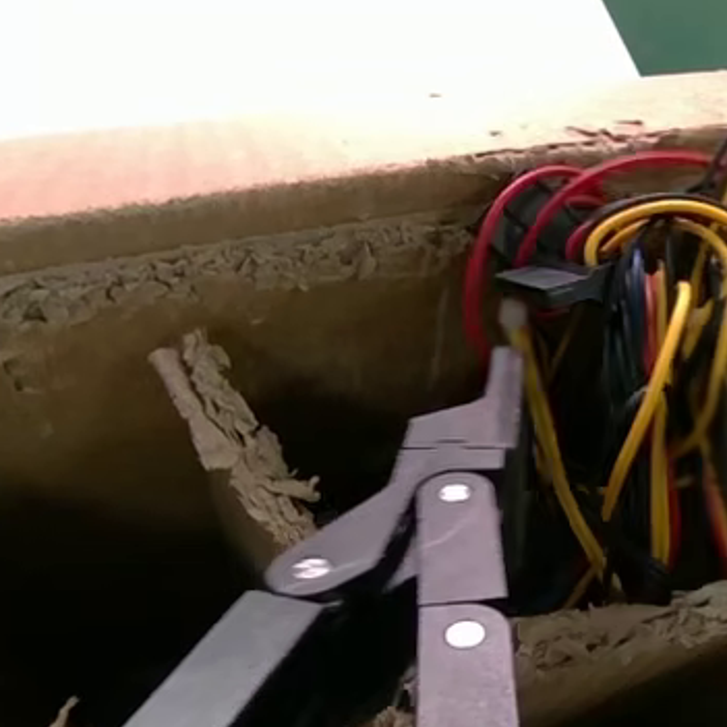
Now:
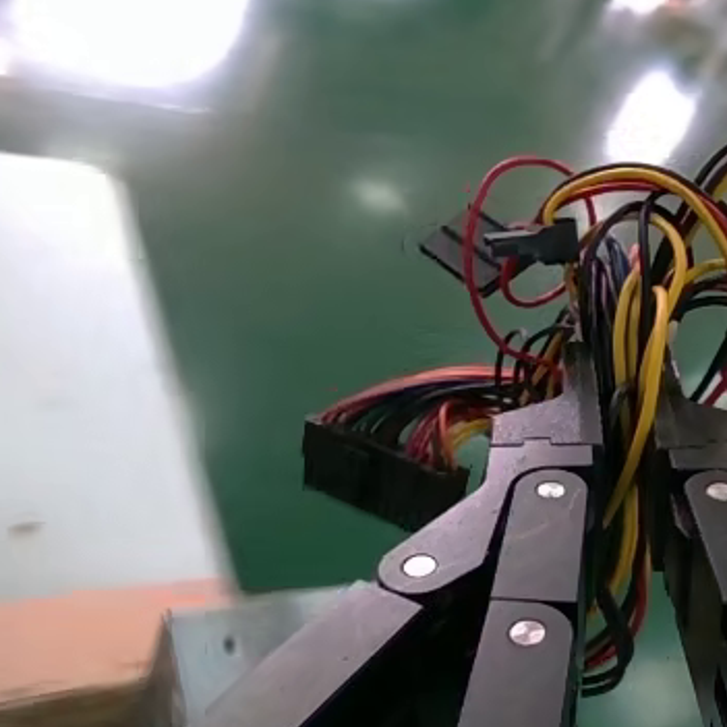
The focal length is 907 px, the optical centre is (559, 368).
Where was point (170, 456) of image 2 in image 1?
[582, 43]
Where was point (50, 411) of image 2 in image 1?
out of view
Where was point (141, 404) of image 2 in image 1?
out of view
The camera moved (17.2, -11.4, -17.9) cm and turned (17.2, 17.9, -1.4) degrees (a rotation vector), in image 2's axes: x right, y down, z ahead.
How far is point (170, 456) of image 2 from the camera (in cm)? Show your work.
In image 1: (582, 43)
Lens distortion: small
Without the rotation = (582, 43) rotated by (-17.2, -17.9, 1.4) degrees = (301, 321)
Shift in y = 321 - 456 = -135 px
Pixels from centre = 321 - 368 = -47 px
Depth = (focal length * move down - pixels from centre * move ahead) / shift = (907 * (-11.4) - (-47) * (-17.9)) / (-135) = (-10339.8 - 841.3) / (-135) = -11181.1 / (-135) = 82.8 cm
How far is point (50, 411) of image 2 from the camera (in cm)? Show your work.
In image 1: out of view, so can't triangulate
Depth ~ 79.3 cm
